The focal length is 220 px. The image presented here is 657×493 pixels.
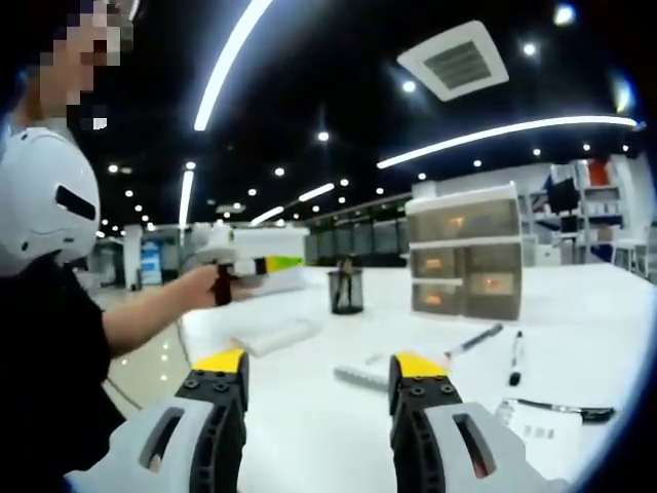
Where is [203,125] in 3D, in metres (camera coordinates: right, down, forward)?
(-1.437, -1.560, 2.022)

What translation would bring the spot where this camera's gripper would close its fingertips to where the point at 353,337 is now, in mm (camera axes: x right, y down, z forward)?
(41, 84, 216)

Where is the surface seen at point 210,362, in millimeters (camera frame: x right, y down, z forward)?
(-52, 50, 84)

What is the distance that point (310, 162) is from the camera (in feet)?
13.266

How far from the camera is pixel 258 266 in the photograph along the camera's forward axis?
12.87 inches

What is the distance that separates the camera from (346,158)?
399.6 cm

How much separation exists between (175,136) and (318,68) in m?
2.269

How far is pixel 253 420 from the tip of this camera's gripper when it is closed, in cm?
12.2

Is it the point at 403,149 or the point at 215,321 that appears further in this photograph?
the point at 403,149

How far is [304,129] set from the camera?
2.974 m

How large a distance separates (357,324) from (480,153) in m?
4.988

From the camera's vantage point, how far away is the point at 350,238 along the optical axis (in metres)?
5.574

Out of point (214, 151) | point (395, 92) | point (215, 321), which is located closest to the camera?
point (215, 321)

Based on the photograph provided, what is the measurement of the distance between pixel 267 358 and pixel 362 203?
5.533m

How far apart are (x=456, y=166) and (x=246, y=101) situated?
453.3 centimetres

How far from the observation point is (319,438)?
12.8cm

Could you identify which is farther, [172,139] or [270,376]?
[172,139]

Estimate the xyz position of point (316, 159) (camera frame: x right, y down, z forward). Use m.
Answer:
(-0.108, -1.829, 3.941)

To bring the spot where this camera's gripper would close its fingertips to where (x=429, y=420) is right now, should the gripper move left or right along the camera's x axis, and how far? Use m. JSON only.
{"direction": "right", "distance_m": 0.023}

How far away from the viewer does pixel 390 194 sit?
17.540ft

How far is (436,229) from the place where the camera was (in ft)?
1.177

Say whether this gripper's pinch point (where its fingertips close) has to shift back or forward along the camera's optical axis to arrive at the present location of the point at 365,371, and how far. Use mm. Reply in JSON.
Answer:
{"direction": "forward", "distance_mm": 83}

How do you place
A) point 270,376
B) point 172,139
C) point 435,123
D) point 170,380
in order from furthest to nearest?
point 435,123
point 172,139
point 170,380
point 270,376

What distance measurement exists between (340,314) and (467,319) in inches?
10.80

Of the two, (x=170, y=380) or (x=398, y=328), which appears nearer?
(x=398, y=328)

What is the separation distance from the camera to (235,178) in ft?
14.013

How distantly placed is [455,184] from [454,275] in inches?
214.32
